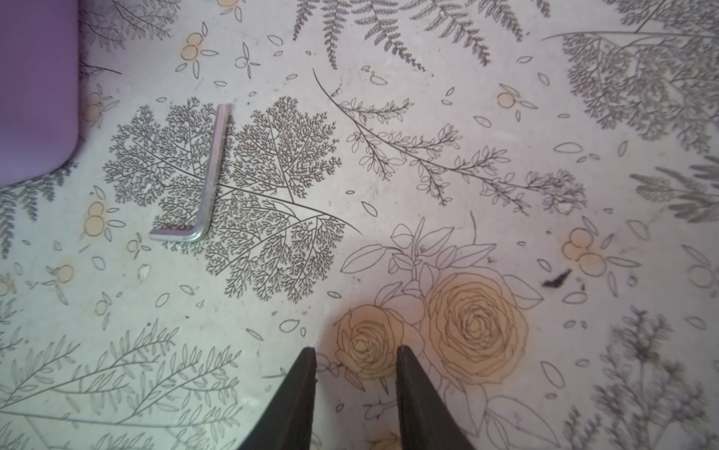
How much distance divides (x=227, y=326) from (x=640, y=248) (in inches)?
6.65

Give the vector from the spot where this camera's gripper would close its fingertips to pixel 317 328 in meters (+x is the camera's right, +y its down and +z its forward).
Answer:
(-0.014, -0.008, 0.010)

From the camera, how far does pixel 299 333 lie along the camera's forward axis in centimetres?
10.4

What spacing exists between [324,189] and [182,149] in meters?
0.076

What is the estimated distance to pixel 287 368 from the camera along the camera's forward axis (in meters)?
0.102

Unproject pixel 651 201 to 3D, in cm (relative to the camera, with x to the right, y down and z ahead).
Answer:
(11.8, -0.6, 10.0)

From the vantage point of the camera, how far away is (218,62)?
13.4cm

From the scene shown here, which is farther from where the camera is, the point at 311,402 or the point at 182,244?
the point at 182,244

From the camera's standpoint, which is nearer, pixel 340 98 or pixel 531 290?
pixel 531 290

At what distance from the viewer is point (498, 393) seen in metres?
0.093

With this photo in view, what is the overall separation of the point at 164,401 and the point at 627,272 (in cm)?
19.1

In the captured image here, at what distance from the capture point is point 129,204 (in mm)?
124

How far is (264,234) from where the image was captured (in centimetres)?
11.4

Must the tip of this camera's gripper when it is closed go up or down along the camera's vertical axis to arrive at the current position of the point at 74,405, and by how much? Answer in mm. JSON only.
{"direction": "down", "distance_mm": 25}

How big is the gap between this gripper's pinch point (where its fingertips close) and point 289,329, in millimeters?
29

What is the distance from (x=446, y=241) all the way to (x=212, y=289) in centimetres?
10.3

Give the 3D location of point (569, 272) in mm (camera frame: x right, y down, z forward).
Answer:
(83, 19, 98)

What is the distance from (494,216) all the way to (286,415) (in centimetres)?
9.8

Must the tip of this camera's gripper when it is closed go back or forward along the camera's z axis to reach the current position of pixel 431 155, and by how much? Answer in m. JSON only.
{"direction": "forward", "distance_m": 0.018}

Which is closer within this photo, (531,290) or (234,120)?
(531,290)

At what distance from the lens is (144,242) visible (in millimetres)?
119

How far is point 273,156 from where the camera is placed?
121 millimetres

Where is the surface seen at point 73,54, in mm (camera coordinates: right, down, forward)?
(-153, -83, 136)

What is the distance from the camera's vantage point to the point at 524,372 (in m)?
0.094

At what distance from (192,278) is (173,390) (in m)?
0.043
